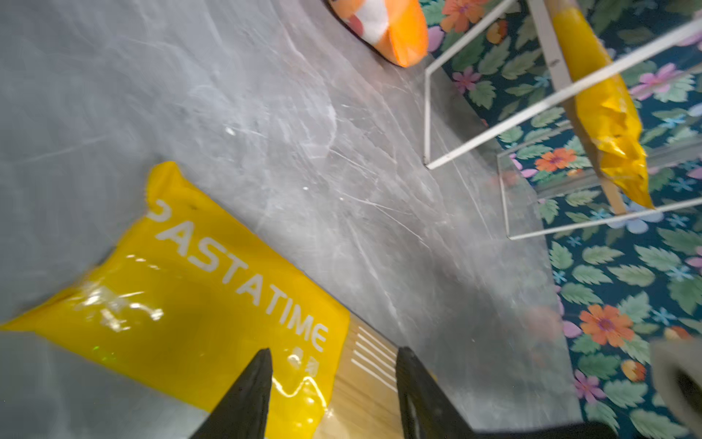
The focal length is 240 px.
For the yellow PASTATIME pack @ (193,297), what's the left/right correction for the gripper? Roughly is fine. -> 7 centimetres left
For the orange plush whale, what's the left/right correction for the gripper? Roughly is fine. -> 7 centimetres right
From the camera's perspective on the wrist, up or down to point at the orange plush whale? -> up
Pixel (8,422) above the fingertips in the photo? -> no
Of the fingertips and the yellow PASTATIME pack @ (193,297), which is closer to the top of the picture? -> the yellow PASTATIME pack @ (193,297)
